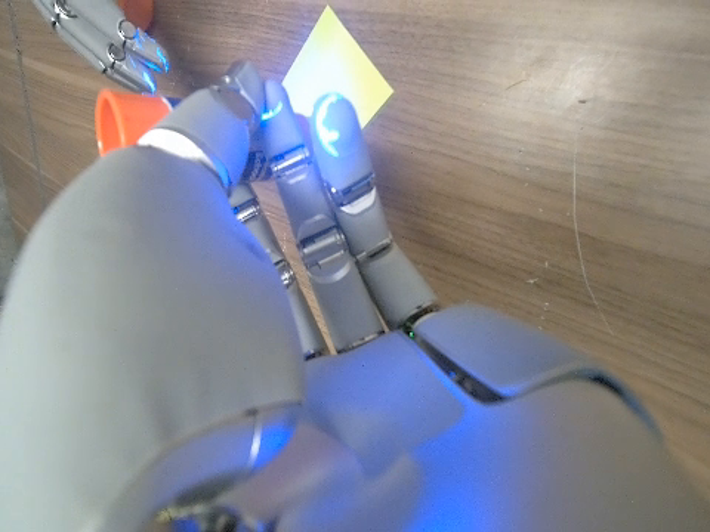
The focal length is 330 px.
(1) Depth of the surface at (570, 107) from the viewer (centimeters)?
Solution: 19.7 cm
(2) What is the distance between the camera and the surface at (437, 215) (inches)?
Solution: 9.4 in
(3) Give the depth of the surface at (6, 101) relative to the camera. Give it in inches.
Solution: 21.2 in
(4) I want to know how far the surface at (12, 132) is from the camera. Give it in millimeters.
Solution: 556 mm
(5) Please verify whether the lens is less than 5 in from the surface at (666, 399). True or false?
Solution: false
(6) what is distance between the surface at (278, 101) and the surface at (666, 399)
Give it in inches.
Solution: 9.7 in
